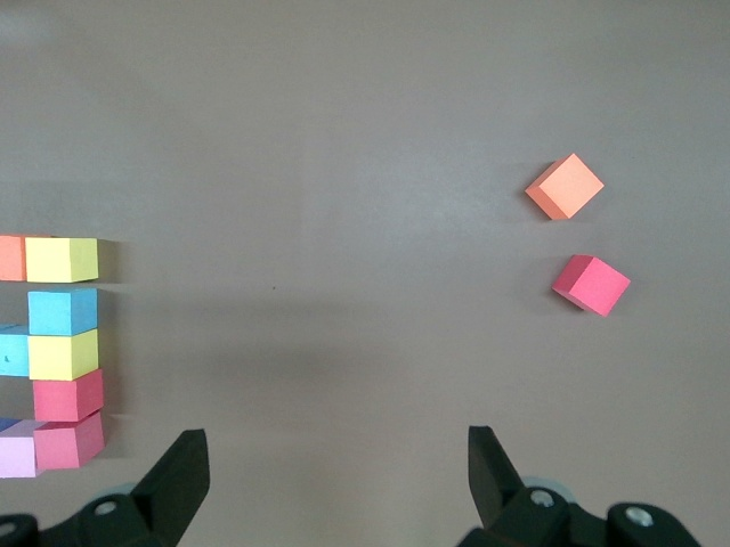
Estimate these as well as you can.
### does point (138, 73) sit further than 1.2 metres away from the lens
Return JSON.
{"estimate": false}

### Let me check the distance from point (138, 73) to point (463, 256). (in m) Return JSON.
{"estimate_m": 0.542}

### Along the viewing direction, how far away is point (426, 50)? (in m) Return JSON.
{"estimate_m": 0.624}

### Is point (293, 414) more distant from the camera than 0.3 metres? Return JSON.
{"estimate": true}

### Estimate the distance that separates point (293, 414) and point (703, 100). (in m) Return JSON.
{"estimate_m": 0.752}

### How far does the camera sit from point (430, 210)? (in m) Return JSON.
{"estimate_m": 0.644}

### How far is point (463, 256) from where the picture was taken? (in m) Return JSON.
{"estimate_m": 0.650}

